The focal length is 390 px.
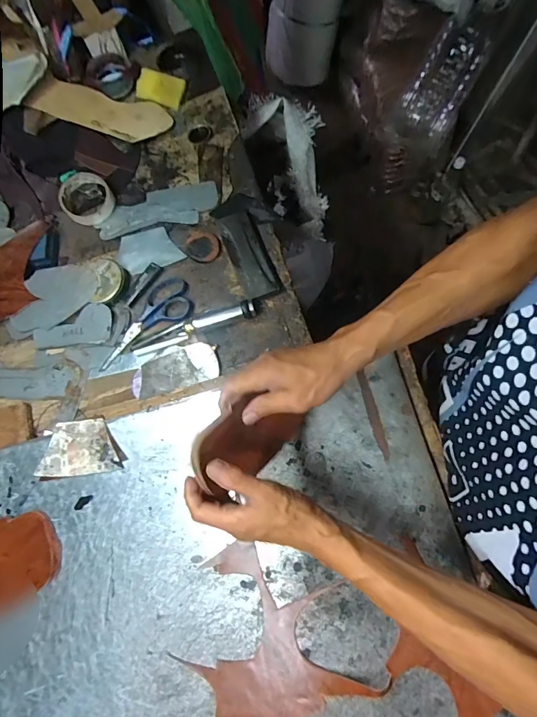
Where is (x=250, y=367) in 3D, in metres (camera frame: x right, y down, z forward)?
(-0.017, 0.009, 0.381)

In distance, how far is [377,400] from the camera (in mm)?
484

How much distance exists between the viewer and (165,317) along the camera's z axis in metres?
0.587

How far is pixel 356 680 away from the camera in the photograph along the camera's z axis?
0.414 m

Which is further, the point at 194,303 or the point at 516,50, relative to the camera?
the point at 516,50

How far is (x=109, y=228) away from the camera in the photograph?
671 millimetres

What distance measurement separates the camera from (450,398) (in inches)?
16.39

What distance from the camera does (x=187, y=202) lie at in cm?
67.0

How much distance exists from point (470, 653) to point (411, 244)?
1509 mm

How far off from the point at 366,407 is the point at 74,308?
0.458 m

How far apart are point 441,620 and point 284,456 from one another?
0.764ft

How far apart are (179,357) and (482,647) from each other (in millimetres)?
455

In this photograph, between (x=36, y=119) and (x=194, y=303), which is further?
(x=36, y=119)

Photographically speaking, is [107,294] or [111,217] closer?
[107,294]

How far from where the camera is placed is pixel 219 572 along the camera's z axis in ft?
1.533

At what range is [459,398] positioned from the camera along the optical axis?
1.307ft

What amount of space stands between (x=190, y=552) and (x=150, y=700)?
0.515 feet

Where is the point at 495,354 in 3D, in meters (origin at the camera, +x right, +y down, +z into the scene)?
(0.183, -0.004, 0.313)

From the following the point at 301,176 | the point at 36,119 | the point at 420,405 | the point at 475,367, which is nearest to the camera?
the point at 475,367

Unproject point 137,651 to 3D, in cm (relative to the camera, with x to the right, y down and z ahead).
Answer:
(-15.4, 34.4, 45.6)

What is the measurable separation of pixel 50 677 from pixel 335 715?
335 mm

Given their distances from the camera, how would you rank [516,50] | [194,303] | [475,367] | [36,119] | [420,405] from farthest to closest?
[516,50], [36,119], [194,303], [420,405], [475,367]

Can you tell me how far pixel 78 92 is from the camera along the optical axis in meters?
0.706
